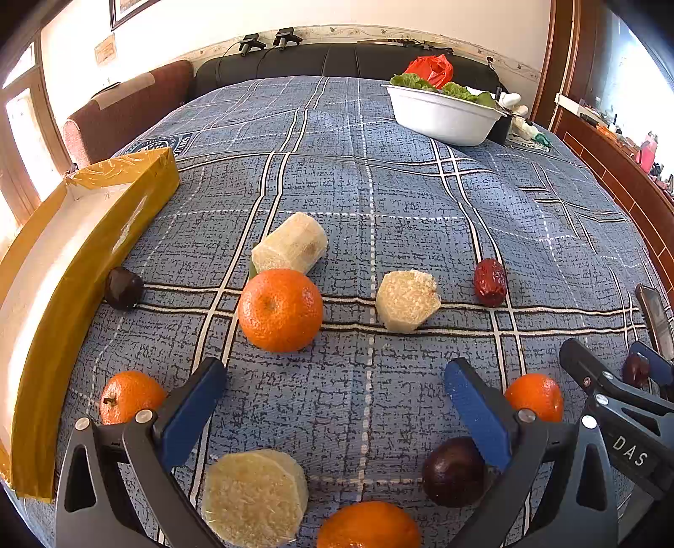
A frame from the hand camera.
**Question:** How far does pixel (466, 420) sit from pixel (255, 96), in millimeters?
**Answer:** 586

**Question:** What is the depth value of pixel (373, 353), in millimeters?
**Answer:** 117

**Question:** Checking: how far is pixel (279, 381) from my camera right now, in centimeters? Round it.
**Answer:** 11

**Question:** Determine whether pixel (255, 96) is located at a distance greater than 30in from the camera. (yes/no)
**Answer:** no

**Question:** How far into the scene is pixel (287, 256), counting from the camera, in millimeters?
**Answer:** 120

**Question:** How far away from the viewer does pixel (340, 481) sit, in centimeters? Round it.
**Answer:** 8

